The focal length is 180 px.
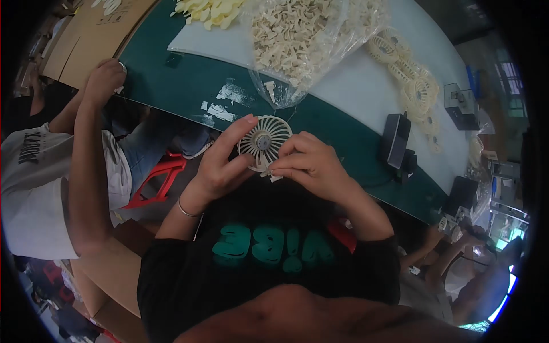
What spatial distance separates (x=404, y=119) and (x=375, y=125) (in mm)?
81

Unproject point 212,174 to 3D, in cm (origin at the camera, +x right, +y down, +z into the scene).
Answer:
(-7.6, 0.3, 23.7)

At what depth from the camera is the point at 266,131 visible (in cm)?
27.9

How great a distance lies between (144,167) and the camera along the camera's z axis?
0.508 meters

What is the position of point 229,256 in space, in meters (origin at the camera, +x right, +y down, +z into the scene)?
(-0.054, 0.118, 0.226)

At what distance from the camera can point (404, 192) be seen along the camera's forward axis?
384 mm

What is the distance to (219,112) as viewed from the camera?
1.087ft

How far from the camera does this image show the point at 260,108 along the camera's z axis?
0.336m

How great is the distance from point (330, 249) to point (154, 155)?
586 millimetres

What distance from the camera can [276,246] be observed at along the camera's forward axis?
0.249 metres

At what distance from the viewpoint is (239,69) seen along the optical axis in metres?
0.320

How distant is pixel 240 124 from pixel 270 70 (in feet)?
0.585

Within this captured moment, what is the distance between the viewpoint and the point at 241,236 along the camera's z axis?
252 millimetres

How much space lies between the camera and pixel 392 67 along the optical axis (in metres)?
0.301

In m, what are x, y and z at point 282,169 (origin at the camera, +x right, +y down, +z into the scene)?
(0.022, -0.005, 0.255)
